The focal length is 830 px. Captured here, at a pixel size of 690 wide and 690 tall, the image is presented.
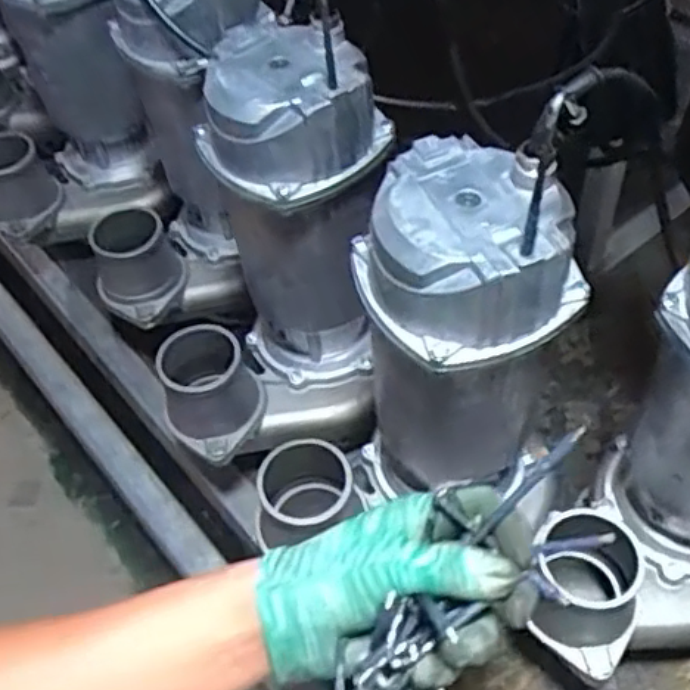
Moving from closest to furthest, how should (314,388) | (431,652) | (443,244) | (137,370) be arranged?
(431,652) < (443,244) < (314,388) < (137,370)

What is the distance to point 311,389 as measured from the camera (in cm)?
77.2

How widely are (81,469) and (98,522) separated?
122mm

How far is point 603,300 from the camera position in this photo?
949 mm

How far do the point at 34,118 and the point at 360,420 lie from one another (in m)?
0.633

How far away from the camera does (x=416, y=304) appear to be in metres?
0.476

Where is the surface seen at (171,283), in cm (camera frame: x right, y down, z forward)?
(-17.5, -6.2, 83.6)

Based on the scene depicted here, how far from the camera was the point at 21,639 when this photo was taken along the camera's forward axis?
1.457ft

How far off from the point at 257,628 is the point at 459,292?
0.212m

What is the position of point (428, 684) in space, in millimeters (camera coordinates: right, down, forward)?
(43, 174, 424)

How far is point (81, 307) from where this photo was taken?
995mm

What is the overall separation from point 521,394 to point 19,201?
2.077 ft

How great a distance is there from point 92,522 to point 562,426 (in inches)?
49.27

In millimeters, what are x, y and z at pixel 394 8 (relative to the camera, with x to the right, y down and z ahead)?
(39, -265, 647)

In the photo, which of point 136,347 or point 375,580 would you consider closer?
point 375,580

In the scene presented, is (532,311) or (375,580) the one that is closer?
(375,580)

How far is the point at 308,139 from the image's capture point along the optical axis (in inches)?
22.29

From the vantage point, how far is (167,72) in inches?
27.73

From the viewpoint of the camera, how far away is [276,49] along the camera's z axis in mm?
595

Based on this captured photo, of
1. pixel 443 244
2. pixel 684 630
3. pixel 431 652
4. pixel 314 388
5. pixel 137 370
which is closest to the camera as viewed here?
pixel 431 652

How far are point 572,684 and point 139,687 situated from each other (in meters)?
0.392

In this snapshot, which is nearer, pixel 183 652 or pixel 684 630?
pixel 183 652

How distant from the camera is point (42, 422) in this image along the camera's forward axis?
188.3 centimetres
